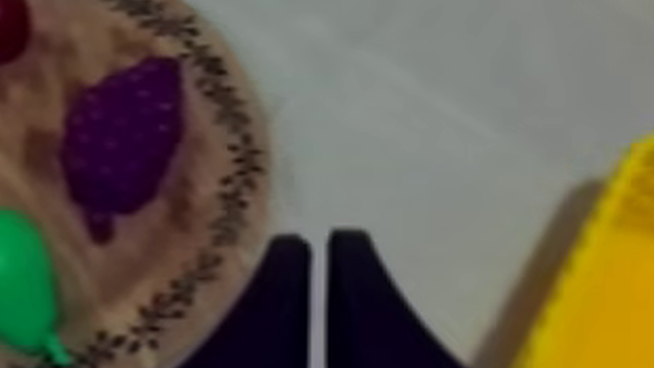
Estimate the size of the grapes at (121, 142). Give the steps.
True span ≈ 8.5 cm
Opposite edges: (121, 68), (121, 215)
Span in the image = 215 − 68 = 147 px
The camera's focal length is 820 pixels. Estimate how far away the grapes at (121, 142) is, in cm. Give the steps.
Distance = focal length × true span / span in the image = 820 × 8.5 / 147 = 47.4 cm
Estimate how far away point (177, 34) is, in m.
0.527
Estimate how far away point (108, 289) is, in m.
0.432
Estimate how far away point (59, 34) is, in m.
0.517
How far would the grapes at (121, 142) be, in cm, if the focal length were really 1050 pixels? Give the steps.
Distance = focal length × true span / span in the image = 1050 × 8.5 / 147 = 60.7 cm
